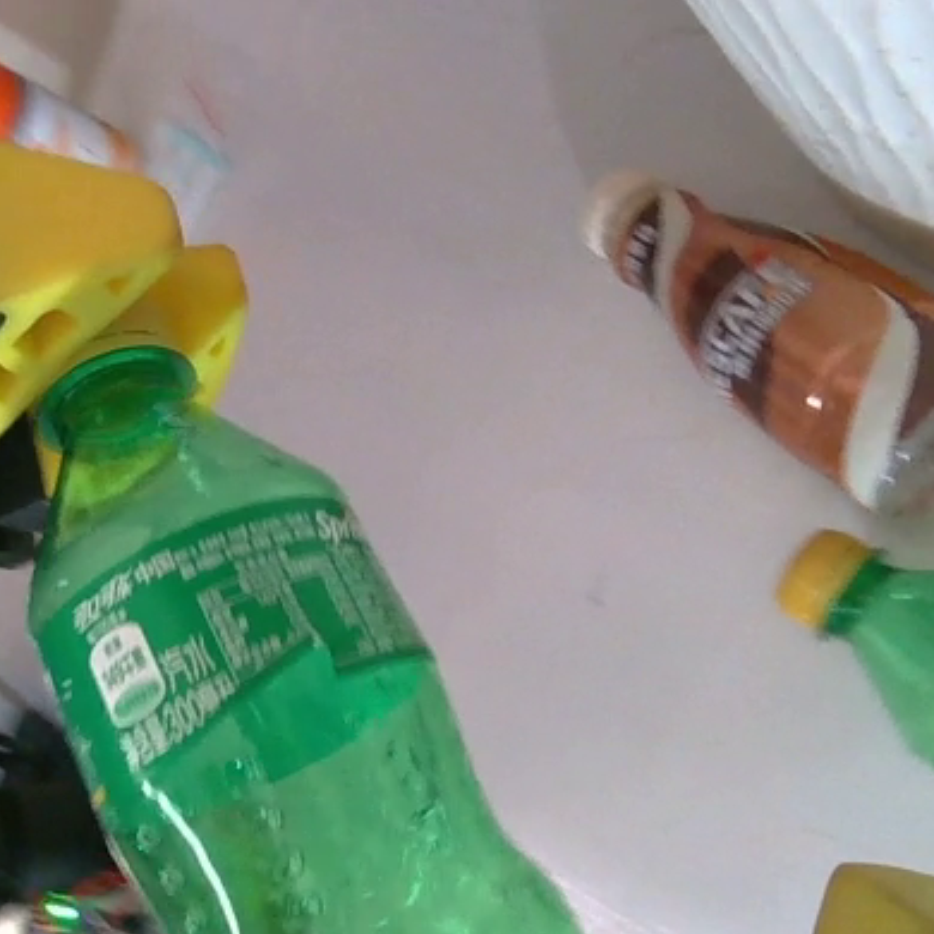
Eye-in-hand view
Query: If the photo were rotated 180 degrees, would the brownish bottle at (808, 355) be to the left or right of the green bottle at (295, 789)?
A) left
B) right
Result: A)
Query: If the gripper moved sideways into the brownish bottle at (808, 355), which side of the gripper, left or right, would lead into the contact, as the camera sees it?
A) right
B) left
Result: A)
